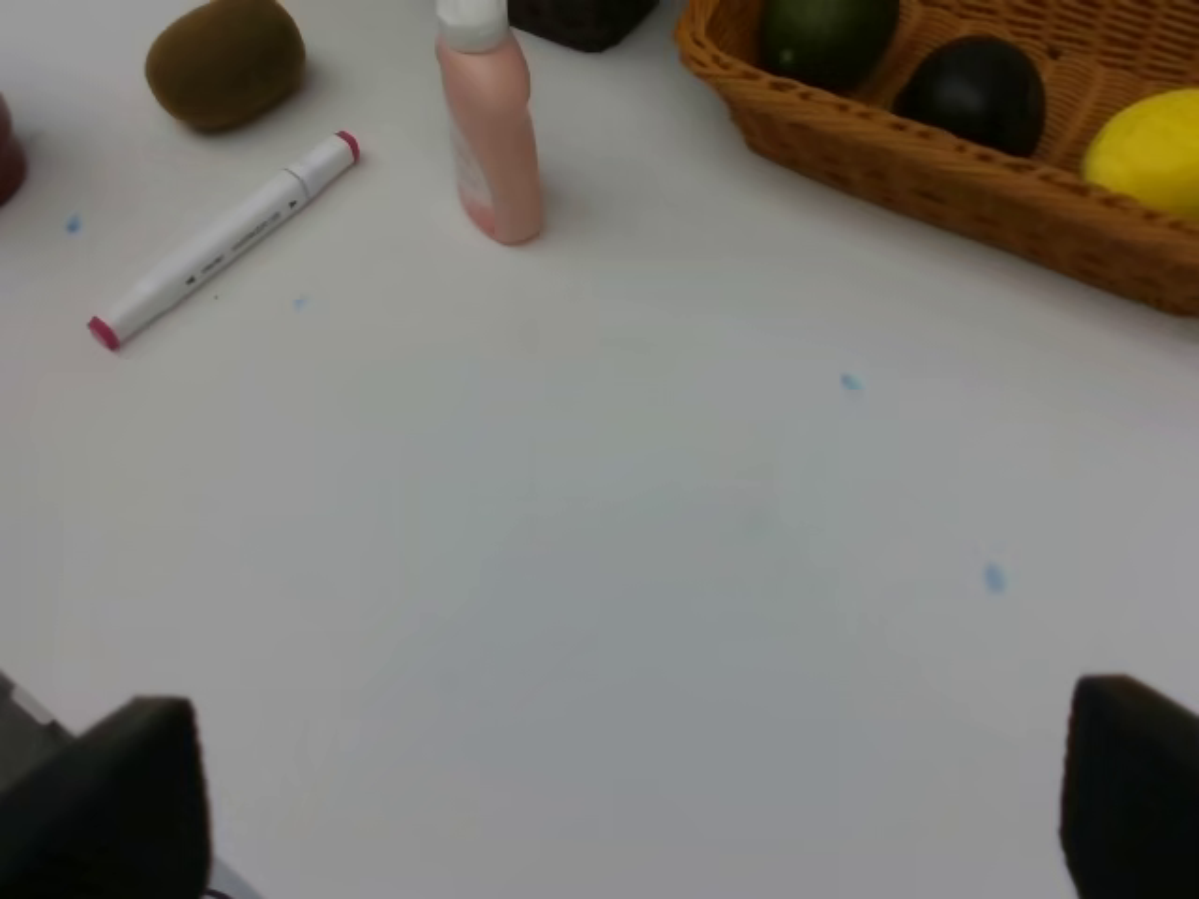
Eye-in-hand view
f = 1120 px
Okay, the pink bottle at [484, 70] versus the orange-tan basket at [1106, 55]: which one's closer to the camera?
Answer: the pink bottle
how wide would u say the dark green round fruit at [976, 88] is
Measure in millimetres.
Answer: 56 millimetres
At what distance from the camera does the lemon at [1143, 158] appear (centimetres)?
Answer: 45.4 centimetres
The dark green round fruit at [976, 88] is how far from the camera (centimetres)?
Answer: 47.4 centimetres
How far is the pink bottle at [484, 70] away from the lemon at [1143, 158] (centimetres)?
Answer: 26.6 centimetres
